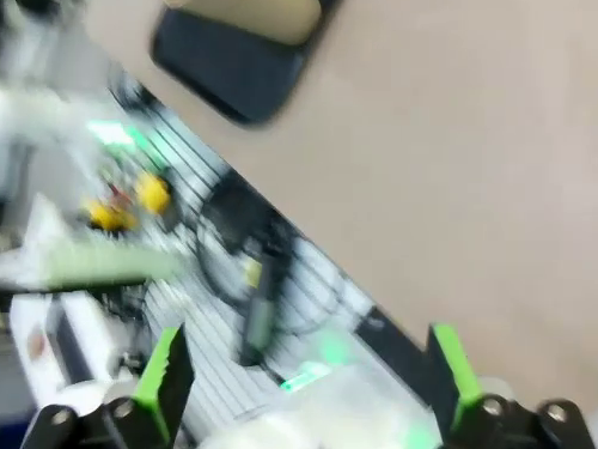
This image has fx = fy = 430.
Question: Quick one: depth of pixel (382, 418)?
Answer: 0.483 meters.

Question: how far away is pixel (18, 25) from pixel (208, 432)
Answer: 4.156 meters.

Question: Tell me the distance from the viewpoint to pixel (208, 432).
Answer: 0.733 meters.

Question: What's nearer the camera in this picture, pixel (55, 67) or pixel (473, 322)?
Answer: Pixel (473, 322).

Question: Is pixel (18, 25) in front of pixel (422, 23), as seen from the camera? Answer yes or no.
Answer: No.

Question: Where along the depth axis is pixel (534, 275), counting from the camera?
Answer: 0.301 meters.

